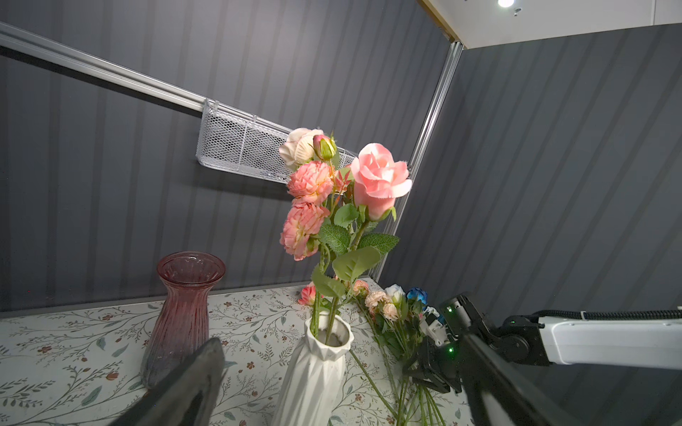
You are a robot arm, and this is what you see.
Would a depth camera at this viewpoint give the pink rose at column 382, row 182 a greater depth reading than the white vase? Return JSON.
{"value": "no"}
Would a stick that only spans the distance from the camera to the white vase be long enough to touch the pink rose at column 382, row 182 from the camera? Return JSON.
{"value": "yes"}
